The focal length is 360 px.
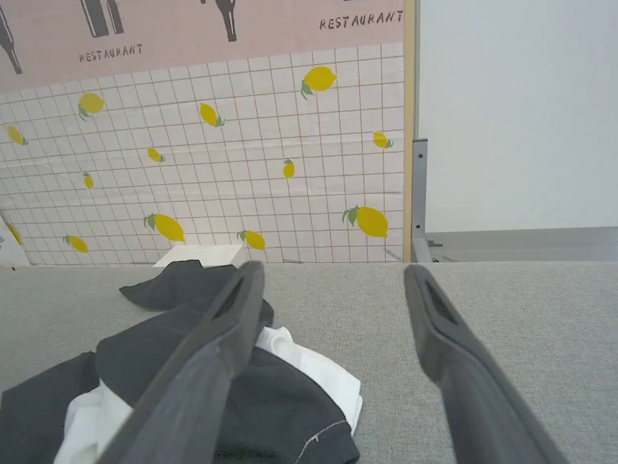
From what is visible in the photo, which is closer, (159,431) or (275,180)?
(159,431)

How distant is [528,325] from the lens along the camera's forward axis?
30.3 cm

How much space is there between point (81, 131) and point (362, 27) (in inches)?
30.44

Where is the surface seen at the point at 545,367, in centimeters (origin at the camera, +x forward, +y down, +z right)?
(25.6, 10.2, 17.8)

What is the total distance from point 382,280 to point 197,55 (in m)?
0.716

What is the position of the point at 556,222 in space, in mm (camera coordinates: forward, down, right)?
(1019, -28, 734)

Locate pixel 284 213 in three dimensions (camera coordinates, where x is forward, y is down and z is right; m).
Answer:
(0.971, -0.049, -0.065)

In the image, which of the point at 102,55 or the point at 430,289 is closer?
the point at 430,289

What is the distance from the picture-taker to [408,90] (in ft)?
2.575

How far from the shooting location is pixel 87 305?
42.0 cm

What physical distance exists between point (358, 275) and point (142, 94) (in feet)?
2.541

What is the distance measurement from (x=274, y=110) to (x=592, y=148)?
0.844m

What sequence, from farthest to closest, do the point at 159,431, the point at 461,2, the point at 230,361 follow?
the point at 461,2 > the point at 230,361 > the point at 159,431

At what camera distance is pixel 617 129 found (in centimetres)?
88.1

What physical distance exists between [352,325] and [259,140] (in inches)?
26.13

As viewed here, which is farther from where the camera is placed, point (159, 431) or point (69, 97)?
point (69, 97)

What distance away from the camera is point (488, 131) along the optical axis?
3.099 feet

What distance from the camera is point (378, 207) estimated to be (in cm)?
91.0

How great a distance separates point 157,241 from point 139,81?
1.474 feet

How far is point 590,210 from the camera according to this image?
3.231ft

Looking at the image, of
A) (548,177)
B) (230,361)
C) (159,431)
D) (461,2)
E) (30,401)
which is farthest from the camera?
(548,177)

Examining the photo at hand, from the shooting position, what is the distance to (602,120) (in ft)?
2.883

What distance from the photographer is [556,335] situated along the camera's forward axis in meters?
0.285
